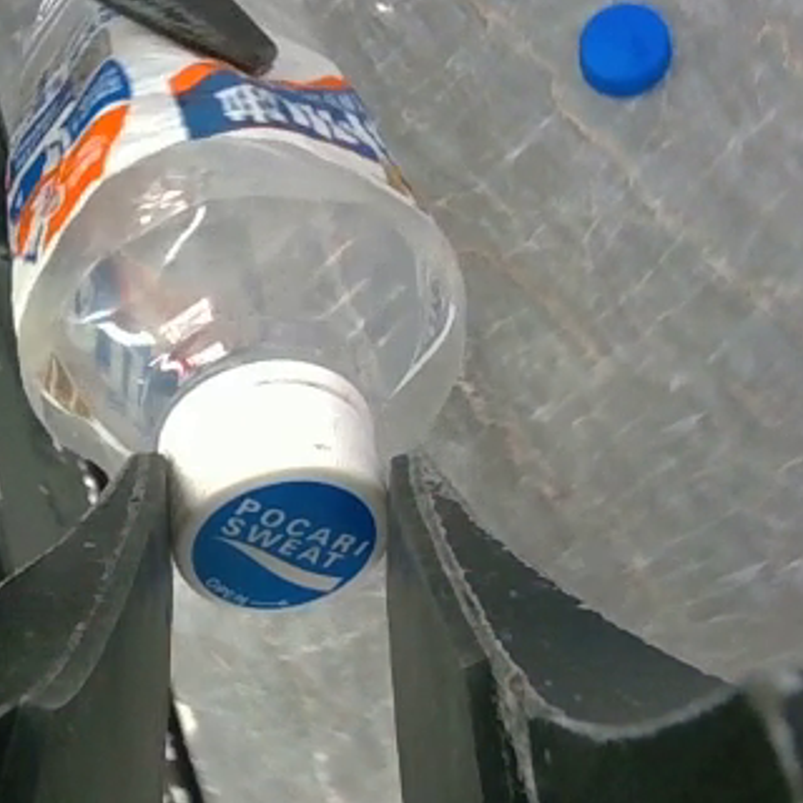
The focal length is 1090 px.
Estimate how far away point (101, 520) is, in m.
0.11
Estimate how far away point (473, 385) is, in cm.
35.7
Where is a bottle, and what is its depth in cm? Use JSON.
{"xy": [237, 284], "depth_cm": 15.6}
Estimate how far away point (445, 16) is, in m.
0.40
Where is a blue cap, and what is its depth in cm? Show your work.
Pixel: (623, 33)
Edge pixels: (626, 3), (626, 96)
Apparent size = 96 - 3 = 93 px
True size: about 3.1 cm
Depth = focal length * true size / apparent size = 1090 * 3.1 / 93 = 36.3 cm
